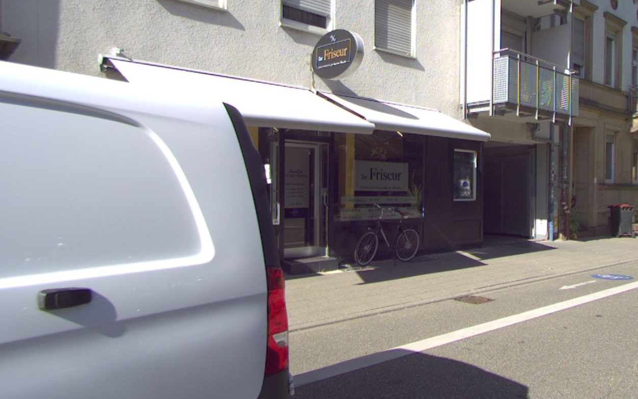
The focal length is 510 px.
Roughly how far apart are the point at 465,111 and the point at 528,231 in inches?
202

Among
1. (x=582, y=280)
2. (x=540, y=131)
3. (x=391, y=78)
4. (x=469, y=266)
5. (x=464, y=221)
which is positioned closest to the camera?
(x=582, y=280)

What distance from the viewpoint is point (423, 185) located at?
37.2 ft

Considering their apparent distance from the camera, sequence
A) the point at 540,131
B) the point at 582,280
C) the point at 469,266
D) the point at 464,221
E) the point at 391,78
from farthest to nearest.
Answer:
the point at 540,131, the point at 464,221, the point at 391,78, the point at 469,266, the point at 582,280

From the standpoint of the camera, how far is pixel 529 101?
11178mm

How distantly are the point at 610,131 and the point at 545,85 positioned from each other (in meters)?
7.13

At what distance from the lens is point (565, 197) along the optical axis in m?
14.7

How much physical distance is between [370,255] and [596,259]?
5.39 meters

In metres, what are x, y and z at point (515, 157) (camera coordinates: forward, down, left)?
(15.26, -1.24, -6.11)

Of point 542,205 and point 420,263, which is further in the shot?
point 542,205

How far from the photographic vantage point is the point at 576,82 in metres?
12.5

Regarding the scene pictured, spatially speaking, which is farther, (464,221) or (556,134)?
(556,134)

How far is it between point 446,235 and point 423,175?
152cm

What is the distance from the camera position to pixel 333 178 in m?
9.62

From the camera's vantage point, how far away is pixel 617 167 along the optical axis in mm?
17317

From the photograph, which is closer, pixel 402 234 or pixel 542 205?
pixel 402 234

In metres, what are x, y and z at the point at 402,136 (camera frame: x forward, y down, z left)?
(11.21, -1.35, -1.92)

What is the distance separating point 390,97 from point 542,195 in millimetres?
6811

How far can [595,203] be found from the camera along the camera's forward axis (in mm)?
16016

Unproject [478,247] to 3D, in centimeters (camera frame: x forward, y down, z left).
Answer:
(1227, 114, -397)

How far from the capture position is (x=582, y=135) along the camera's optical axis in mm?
16300

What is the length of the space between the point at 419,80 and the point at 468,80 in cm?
148

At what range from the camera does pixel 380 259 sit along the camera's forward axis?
10.4 meters
